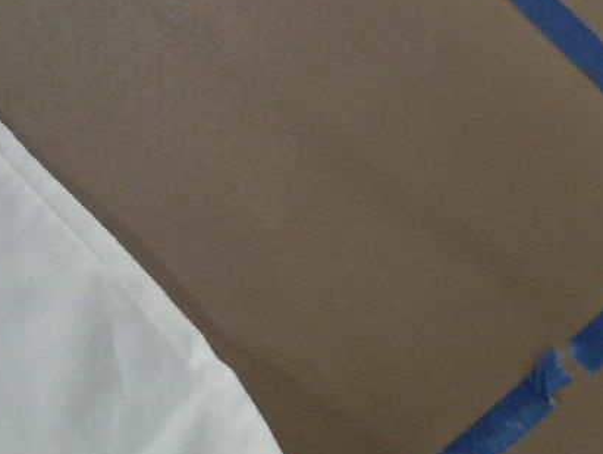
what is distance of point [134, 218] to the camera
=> Roughly 19.0 cm
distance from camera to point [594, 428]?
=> Roughly 17.8 cm
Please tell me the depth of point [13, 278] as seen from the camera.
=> Roughly 18.4 cm
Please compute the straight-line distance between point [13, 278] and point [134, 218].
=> Roughly 3.8 cm
